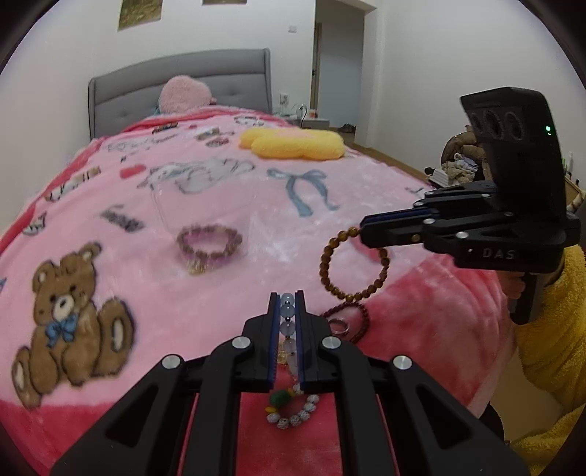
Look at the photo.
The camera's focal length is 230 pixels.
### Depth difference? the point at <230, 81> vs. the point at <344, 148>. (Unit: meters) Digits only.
0.790

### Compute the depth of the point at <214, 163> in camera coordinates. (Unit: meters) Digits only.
0.495

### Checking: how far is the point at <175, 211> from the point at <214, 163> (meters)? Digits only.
0.230

